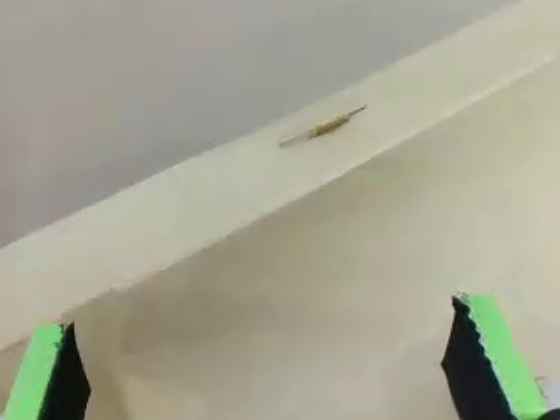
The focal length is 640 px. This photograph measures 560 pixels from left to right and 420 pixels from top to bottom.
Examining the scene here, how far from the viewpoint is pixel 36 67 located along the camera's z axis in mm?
297

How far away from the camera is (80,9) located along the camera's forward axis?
0.31m

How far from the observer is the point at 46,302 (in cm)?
14.9

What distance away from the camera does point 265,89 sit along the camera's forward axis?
271 millimetres

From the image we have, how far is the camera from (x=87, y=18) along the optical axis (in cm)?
30.7

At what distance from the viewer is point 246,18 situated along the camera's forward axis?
0.952 feet

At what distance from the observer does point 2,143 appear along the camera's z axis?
279 mm

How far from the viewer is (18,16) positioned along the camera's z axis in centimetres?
31.7

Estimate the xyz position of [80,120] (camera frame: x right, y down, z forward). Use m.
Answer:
(-0.090, -0.040, 0.278)

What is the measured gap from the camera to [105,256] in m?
0.16
